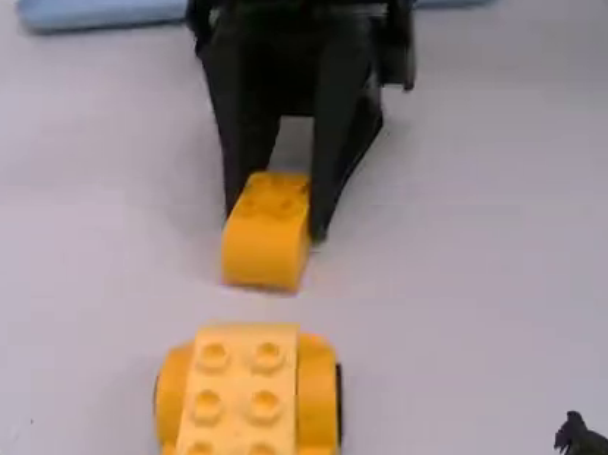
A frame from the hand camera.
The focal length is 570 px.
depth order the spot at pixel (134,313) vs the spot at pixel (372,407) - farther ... spot at pixel (134,313)
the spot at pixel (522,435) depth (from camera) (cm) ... 19.0
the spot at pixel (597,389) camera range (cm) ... 20.1
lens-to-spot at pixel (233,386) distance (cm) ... 16.1
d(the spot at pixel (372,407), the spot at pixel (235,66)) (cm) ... 15.2
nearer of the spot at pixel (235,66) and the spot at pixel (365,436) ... spot at pixel (365,436)
